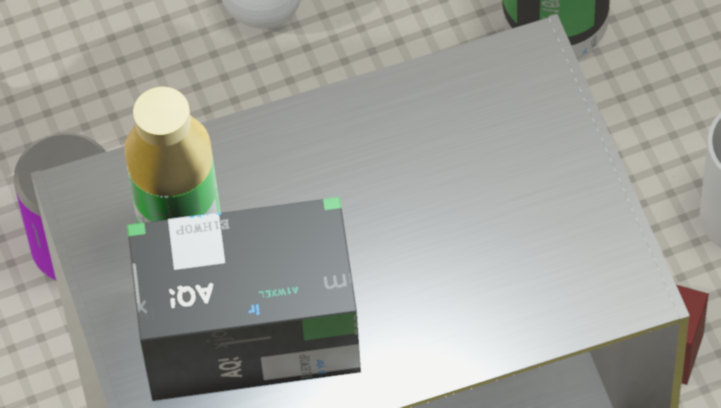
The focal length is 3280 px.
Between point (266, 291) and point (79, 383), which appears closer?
point (266, 291)

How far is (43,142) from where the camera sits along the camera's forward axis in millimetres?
2434

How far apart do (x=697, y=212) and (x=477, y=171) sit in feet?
2.09

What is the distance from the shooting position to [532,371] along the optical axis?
2140mm

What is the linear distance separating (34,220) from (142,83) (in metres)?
0.21

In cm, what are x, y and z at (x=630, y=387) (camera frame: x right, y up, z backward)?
(16.9, -11.5, -204.8)

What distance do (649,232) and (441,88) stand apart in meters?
0.15

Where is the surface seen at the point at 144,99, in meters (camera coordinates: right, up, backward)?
(-0.117, 0.057, -1.782)

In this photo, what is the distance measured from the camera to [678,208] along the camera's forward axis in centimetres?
251.4

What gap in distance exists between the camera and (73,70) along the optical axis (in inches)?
102.13

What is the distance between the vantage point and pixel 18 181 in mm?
2418

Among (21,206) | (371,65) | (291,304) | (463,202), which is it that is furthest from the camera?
(371,65)

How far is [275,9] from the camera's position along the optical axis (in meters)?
2.56

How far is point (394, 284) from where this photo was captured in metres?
1.87

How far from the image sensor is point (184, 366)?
5.918 ft

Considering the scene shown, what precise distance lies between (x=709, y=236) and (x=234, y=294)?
790 millimetres

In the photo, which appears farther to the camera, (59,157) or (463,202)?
(59,157)
